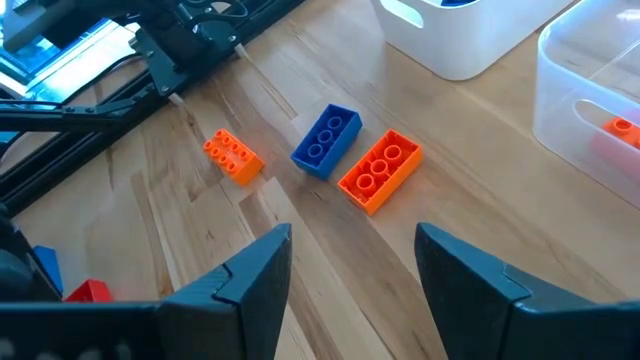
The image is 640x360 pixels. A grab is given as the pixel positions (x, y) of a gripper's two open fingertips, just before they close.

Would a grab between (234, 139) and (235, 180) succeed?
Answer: No

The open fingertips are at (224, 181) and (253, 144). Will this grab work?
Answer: Yes

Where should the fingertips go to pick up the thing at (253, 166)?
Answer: [[216, 178], [253, 140]]

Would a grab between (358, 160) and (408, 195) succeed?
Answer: Yes

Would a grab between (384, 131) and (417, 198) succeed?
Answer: Yes

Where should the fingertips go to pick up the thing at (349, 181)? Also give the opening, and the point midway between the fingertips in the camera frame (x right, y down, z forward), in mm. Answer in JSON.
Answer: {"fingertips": [[339, 212], [410, 134]], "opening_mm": 90, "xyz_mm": [41, -7, 271]}

